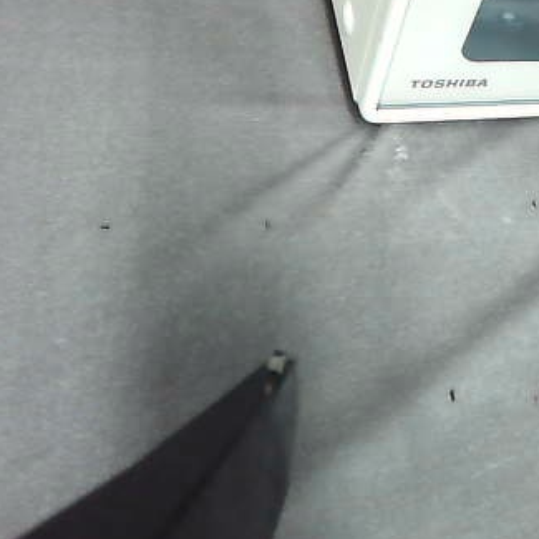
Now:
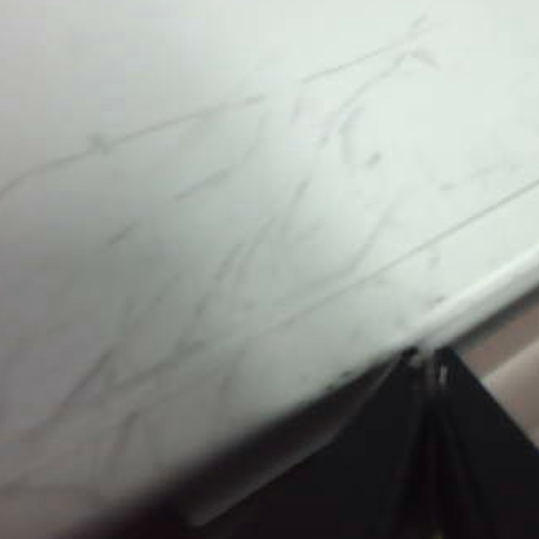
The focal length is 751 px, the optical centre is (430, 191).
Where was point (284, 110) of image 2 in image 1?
out of view
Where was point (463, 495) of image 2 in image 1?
on the gripper
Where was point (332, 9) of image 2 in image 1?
out of view
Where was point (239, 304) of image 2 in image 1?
out of view
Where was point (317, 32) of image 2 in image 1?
out of view
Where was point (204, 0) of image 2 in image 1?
out of view
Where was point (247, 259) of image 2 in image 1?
out of view
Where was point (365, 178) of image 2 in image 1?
out of view
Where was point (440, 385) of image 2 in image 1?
on the gripper
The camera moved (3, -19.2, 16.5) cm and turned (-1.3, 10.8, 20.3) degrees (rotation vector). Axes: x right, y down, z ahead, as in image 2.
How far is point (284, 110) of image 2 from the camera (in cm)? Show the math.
In image 1: out of view, so can't triangulate
Depth by eye: about 14.5 cm
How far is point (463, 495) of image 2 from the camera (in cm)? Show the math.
In image 1: it moves with the camera, so can't triangulate
Depth by eye: about 8.1 cm
